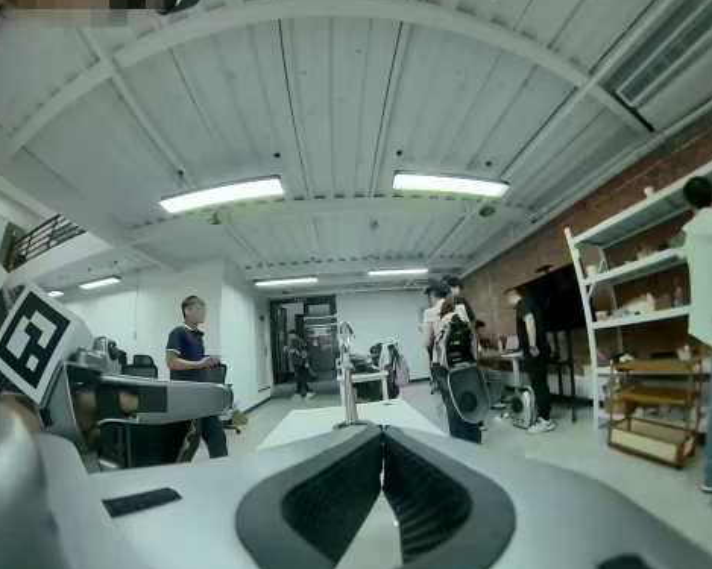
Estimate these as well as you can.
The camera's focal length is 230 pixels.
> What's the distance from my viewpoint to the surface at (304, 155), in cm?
Approximately 204 centimetres.
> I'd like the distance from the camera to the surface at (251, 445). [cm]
228 centimetres or so.
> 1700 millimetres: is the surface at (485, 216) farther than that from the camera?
Yes.
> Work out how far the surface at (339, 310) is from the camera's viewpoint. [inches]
About 203 inches from the camera.
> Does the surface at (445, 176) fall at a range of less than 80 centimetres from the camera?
No.
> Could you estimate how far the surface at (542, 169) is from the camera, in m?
Roughly 2.05 metres.
